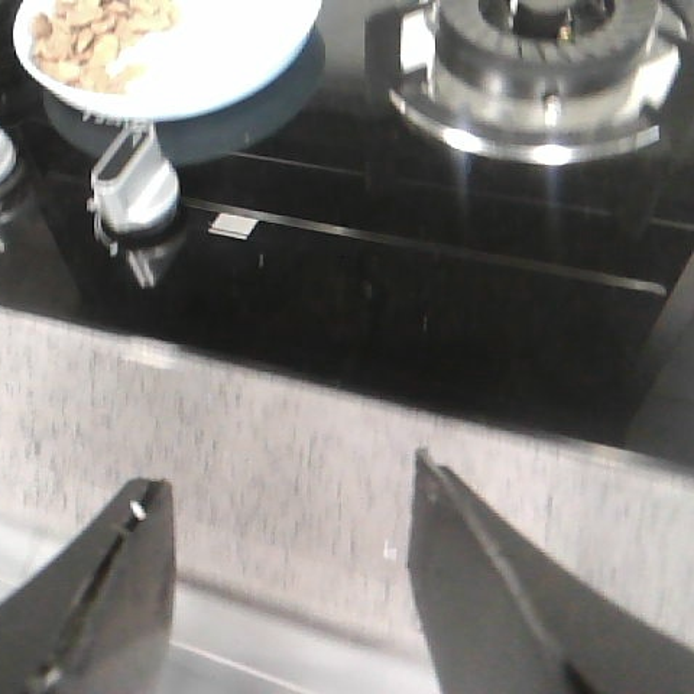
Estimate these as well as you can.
The stove knob at [136, 184] is approximately 43 mm in width.
Relative to the camera, the stove knob at [136, 184] sits at a depth of 334 mm.
From where the picture was taken, the plate at [226, 49] is about 422 mm away.
